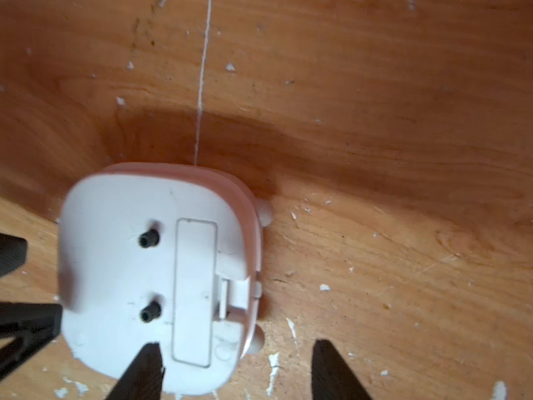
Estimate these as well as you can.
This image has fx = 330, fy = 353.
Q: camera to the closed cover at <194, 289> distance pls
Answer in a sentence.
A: The z-distance from the camera to the closed cover is 5.3 inches.
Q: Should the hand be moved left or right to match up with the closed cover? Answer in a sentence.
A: Relative to the end effector, the closed cover falls on the left.
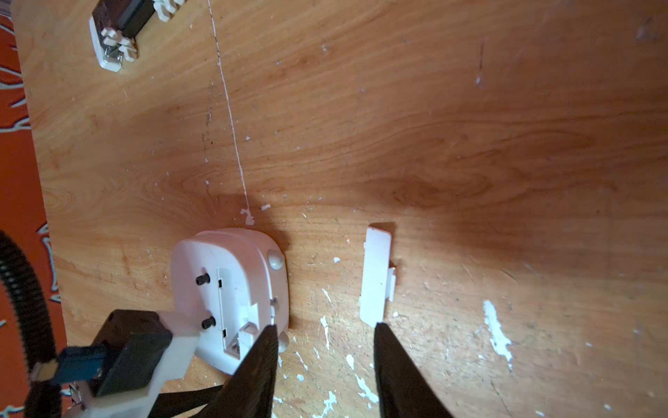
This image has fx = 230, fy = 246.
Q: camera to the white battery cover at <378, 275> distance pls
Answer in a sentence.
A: The z-distance from the camera to the white battery cover at <378, 275> is 5.6 inches.
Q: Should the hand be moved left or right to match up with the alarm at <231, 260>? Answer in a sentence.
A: Relative to the end effector, the alarm at <231, 260> falls on the left.
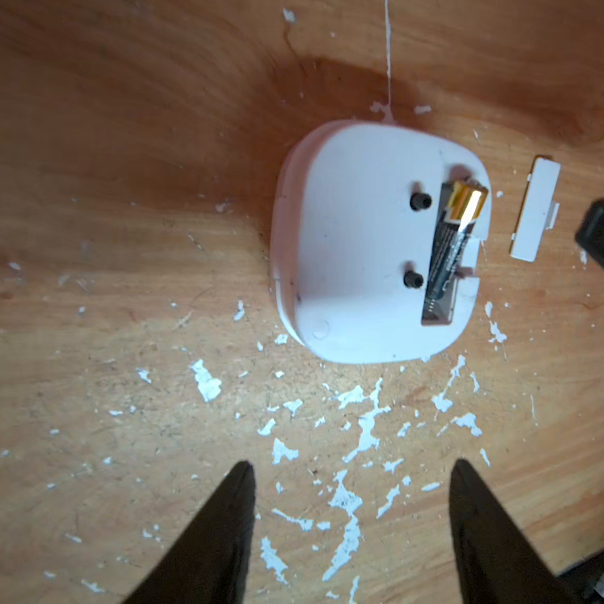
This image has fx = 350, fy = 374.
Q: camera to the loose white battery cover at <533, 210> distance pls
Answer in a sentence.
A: The z-distance from the camera to the loose white battery cover is 8.5 inches.
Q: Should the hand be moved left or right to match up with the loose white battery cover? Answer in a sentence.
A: Relative to the end effector, the loose white battery cover falls on the right.
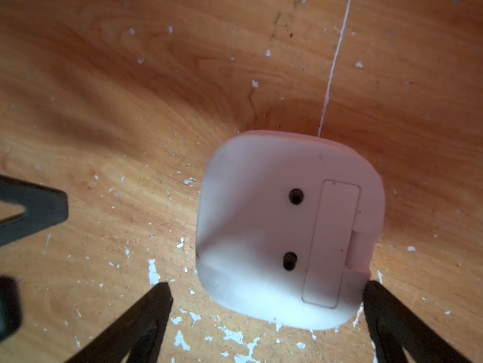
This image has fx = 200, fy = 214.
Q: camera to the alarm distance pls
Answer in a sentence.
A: The z-distance from the camera to the alarm is 3.8 inches.
